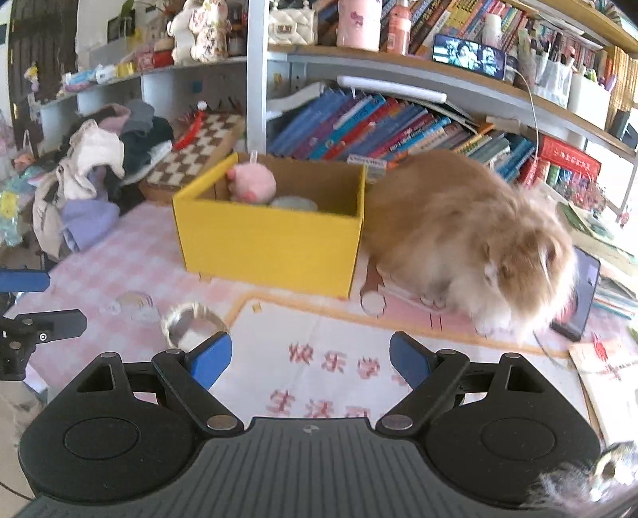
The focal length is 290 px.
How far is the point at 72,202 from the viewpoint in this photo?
45.0cm

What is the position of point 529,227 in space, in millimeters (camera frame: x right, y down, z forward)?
(235, -40, 251)

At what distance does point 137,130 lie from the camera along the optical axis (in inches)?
23.06

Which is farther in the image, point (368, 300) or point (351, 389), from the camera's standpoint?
point (368, 300)

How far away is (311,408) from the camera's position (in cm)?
26.0

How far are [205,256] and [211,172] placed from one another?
0.136 meters

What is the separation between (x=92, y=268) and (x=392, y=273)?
1.571 ft

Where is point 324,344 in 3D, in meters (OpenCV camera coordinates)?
(0.018, 0.088, 0.325)

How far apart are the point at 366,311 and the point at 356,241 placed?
9.6 cm

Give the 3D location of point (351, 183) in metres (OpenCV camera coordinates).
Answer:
(0.074, -0.141, 0.497)

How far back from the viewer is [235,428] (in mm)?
55

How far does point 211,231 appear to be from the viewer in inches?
14.06

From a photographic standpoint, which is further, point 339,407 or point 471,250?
point 471,250

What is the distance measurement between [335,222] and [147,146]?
569mm

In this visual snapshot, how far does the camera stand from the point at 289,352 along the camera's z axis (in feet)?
1.024

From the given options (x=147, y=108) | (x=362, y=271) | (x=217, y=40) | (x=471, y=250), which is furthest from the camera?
(x=147, y=108)

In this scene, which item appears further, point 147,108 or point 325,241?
point 147,108

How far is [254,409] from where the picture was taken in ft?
0.836

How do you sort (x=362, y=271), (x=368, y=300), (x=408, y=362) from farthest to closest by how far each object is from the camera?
(x=362, y=271)
(x=368, y=300)
(x=408, y=362)

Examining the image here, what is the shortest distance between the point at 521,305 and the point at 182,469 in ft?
1.113

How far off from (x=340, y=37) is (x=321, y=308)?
50.8 cm

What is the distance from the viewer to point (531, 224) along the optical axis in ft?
0.819

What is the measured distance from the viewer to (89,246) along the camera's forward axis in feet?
1.460
